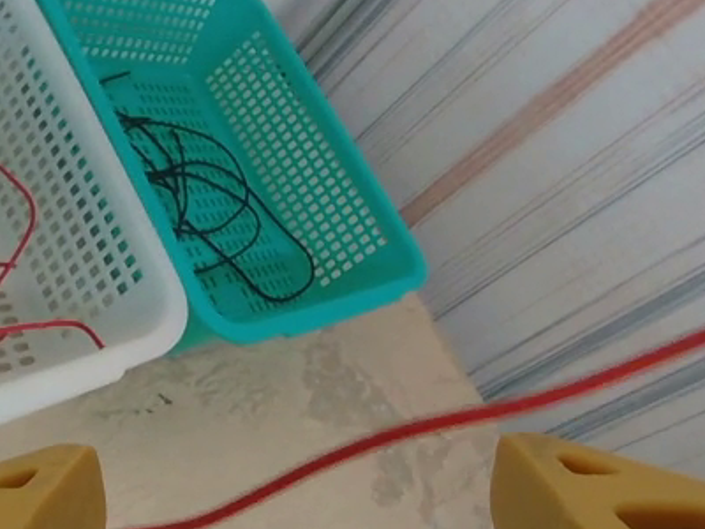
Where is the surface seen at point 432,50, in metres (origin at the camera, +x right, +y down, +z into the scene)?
(0.092, -0.249, 0.794)

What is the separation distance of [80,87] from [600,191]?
1.708ft

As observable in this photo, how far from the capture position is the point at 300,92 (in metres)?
0.65

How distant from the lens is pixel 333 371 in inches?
24.16

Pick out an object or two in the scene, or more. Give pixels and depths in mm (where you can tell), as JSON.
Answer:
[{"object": "black cable", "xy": [205, 193]}, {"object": "white basket", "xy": [134, 307], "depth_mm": 398}]

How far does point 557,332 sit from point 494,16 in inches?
13.72

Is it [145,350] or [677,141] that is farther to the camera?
[677,141]

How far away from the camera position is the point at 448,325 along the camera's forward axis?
2.749ft

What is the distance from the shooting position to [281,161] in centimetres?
65.9

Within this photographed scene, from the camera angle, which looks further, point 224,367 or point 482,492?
point 482,492

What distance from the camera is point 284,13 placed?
88.2 cm

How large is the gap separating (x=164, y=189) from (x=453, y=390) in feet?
1.17

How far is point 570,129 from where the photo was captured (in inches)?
28.60

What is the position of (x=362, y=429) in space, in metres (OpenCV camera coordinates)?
(0.007, 0.140, 0.600)

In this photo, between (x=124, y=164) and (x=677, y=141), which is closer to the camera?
(x=124, y=164)

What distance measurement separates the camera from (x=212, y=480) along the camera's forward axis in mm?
472

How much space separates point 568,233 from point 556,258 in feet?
0.10

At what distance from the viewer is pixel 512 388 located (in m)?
0.81
